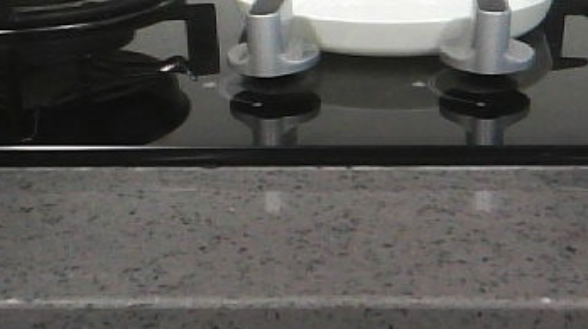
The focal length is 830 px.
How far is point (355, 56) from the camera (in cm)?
40.1
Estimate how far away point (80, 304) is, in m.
0.233
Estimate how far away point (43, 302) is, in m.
0.234
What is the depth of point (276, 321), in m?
0.233
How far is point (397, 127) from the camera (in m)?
0.862
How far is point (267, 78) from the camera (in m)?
0.362
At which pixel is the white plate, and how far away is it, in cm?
(401, 9), 27.2 cm
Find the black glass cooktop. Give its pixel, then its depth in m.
(208, 83), 0.837 m
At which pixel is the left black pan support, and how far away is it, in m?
(156, 7), 0.492 m
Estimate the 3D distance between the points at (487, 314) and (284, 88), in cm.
16.5
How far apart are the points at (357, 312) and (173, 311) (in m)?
0.051
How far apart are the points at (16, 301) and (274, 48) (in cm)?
15.4
